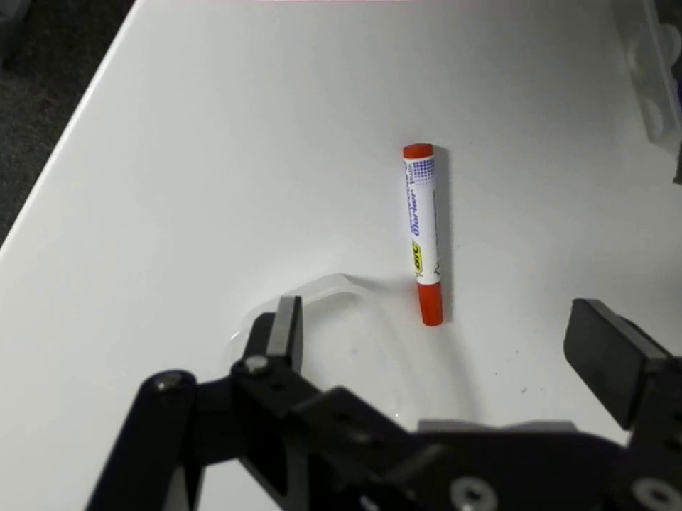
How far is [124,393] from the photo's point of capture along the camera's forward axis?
1.214 feet

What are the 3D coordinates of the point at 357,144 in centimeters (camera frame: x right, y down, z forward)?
(1.1, -7.2, 33.9)

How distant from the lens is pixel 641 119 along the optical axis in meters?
0.37

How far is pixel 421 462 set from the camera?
0.08m

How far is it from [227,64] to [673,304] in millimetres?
402

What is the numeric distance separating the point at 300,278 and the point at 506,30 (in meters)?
0.21

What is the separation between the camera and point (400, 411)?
0.42 metres

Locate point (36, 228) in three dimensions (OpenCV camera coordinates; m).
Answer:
(-0.186, -0.017, 0.319)

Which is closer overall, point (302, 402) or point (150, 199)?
point (302, 402)

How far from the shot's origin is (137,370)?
36.5 cm

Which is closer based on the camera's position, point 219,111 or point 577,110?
point 219,111

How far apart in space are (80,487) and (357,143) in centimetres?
32.5

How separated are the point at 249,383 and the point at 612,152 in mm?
358

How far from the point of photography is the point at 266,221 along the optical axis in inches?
13.59

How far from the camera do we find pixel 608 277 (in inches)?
16.36

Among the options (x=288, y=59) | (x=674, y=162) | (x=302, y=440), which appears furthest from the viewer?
(x=674, y=162)

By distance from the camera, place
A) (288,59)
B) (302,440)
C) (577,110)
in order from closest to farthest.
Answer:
(302,440)
(288,59)
(577,110)

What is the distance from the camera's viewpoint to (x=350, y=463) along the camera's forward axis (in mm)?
85

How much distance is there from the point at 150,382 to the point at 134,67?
24.5 centimetres

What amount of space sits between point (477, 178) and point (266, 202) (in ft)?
0.48

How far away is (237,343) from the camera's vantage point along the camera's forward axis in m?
0.37

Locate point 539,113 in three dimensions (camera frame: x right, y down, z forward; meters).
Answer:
(0.136, -0.097, 0.356)
